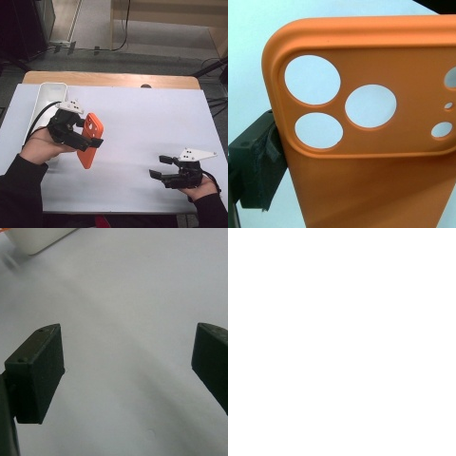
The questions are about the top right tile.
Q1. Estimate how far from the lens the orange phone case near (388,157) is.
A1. 8.2 centimeters

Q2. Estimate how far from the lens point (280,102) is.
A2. 7.2 centimeters

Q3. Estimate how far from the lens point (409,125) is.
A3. 7.4 centimeters

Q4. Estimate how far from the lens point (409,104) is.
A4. 7.0 centimeters

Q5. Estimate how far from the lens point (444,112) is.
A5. 7.1 centimeters

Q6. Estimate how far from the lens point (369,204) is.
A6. 9.7 centimeters

